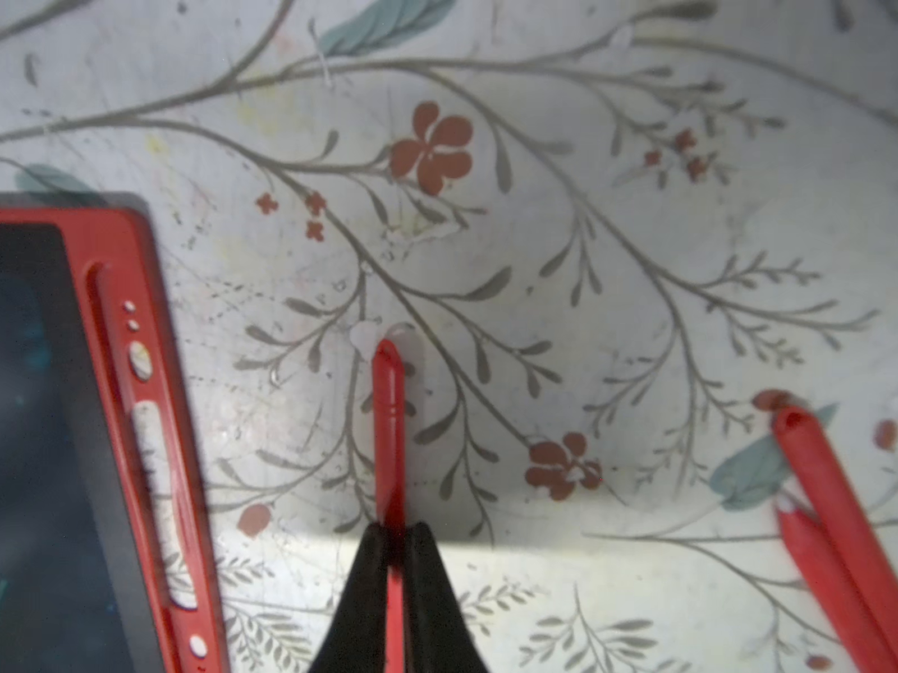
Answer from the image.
From the jaws, how far left or right is the red-framed tablet?
=> Left by 82 mm
What planar move lines the claw up with the red stylus near 798,431, no forward motion?
=> Right by 90 mm, up by 30 mm
How far is the red stylus near 798,431 beyond where the jaws currently end, along the gripper axis?
=> 6 mm
